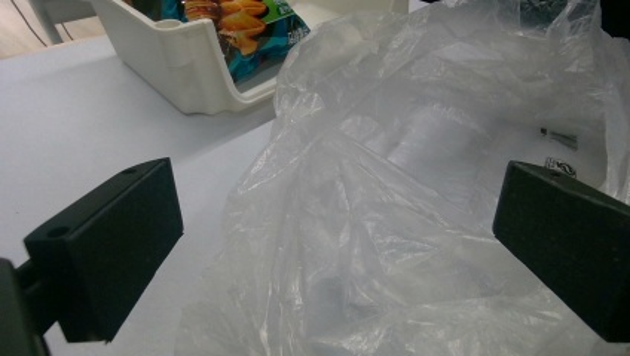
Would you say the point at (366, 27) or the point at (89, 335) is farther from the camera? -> the point at (366, 27)
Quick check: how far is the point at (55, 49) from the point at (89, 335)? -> 0.414 metres
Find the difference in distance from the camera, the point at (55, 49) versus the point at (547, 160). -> 0.106 metres
